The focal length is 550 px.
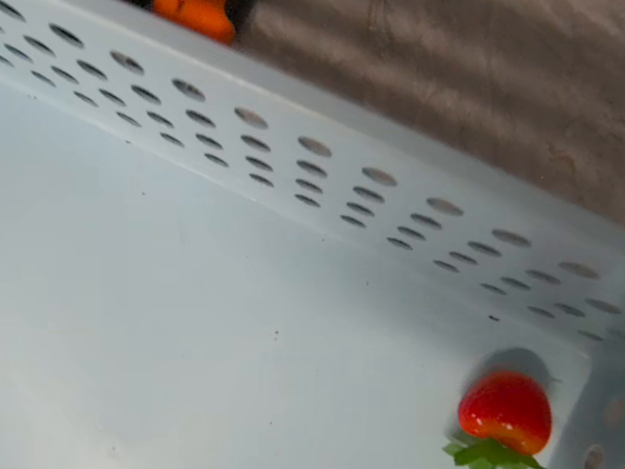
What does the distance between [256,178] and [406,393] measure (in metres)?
0.08

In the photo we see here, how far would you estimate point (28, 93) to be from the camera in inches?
7.54

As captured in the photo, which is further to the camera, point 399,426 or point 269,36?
point 269,36

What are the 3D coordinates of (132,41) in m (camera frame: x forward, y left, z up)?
(0.107, 0.034, 0.033)

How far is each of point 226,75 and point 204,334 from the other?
0.327 ft

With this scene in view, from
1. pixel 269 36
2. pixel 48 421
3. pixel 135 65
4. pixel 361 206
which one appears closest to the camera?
pixel 135 65

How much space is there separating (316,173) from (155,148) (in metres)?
0.07

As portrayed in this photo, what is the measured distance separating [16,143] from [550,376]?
0.20 metres

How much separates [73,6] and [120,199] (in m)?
0.09

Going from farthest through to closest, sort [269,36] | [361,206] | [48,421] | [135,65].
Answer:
[269,36]
[48,421]
[361,206]
[135,65]

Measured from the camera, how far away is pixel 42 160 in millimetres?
189

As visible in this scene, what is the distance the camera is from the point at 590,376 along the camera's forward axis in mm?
180

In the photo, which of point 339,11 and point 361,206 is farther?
point 339,11

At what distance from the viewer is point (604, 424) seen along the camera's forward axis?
16.4 cm

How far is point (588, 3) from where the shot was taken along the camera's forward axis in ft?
0.68

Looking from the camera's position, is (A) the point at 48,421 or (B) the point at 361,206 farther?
(A) the point at 48,421

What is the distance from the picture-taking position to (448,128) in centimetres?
20.0

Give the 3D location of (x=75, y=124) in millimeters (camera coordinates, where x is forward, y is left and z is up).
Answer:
(192, 83, 35)

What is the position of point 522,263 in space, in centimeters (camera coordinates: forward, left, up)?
(12.8, -4.6, -0.7)

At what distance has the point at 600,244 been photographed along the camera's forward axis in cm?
10.1

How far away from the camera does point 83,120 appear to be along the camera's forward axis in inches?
7.53

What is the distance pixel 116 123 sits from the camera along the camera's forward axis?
178 mm

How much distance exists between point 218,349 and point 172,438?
33 millimetres
